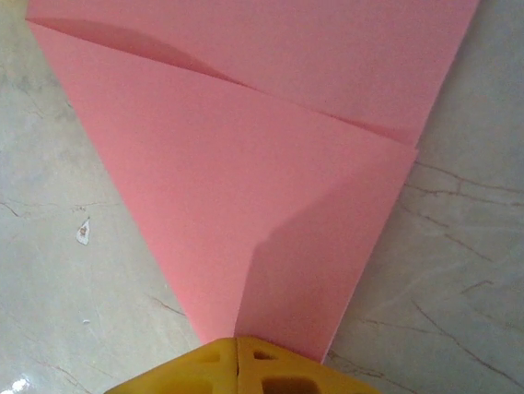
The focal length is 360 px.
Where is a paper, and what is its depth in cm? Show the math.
Location: (260, 197)
Edges: (225, 336), (245, 56)
Apparent size = √((245 − 225)² + (336 − 56)²) = 281 px
Actual size ≈ 6.3 cm
Distance = focal length × actual size / apparent size = 360 × 6.3 / 281 = 8.1 cm
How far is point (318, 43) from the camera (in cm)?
6.1
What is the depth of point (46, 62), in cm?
10.1
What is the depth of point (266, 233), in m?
0.075
